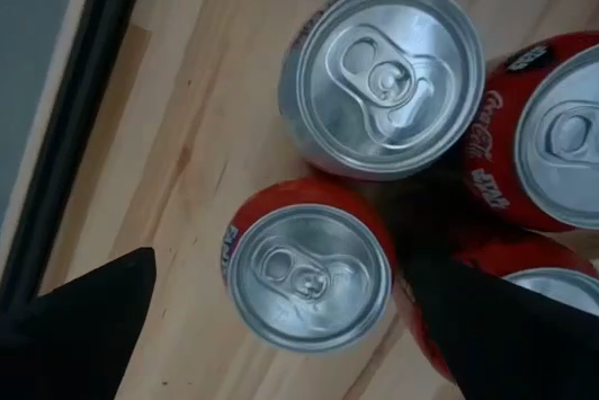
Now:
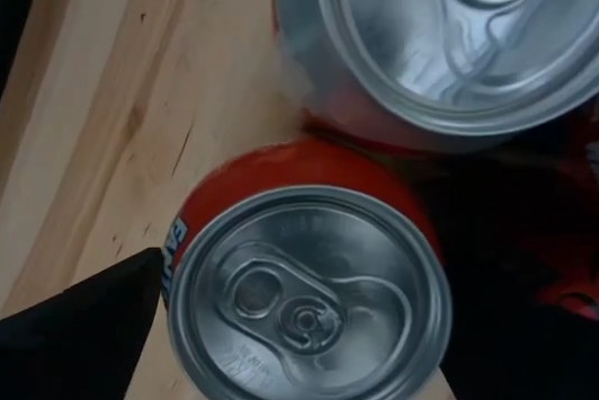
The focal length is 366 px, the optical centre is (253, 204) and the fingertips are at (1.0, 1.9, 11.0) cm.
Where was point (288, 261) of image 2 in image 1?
[296, 246]
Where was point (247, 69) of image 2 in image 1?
[265, 119]
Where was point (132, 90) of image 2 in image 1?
[182, 135]
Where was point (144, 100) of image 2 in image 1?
[191, 142]
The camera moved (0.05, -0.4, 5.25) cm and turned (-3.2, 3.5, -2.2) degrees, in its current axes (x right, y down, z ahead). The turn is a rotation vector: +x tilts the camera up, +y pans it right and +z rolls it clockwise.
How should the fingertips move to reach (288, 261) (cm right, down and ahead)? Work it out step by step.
Same point in image 1: (296, 246)
Lens distortion: small
With the camera's turn undone = (296, 246) rotated by (3.2, -3.5, 2.2) degrees = (272, 226)
Shift in y = 226 - 261 = -35 px
Pixels from centre = 226 - 204 = 22 px
Depth = (focal length * move down - pixels from centre * move ahead) / shift = (366 * (-0.4) - 22 * 5.25) / (-35) = (-146.4 - 115.5) / (-35) = -261.9 / (-35) = 7.5 cm
Right of the camera = (x - centre x) * depth / focal length = (288 - 253) * 7.5 / 366 = 0.7 cm
Down from the camera = (y - centre y) * depth / focal length = (261 - 204) * 7.5 / 366 = 1.2 cm
Offset = (right, down, depth) - fingertips = (0.7, 1.2, 7.5) - (1.0, 1.9, 11.0) = (-0.3, -0.7, -3.5) cm
If I closed now, would that point be between the fingertips? no
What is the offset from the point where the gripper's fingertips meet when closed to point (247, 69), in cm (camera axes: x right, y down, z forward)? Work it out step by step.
Same point in image 1: (265, 119)
Lens distortion: small, but the parallax is too slight for a reliable depth
Depth ~ 16.8 cm
Right of the camera = (x - centre x) * depth / focal length = (247 - 253) * 16.8 / 366 = -0.3 cm
Down from the camera = (y - centre y) * depth / focal length = (69 - 204) * 16.8 / 366 = -6.2 cm
Offset = (right, down, depth) - fingertips = (-0.3, -6.2, 16.8) - (1.0, 1.9, 11.0) = (-1.3, -8.1, 5.8) cm
If I closed now, would that point be between the fingertips? no
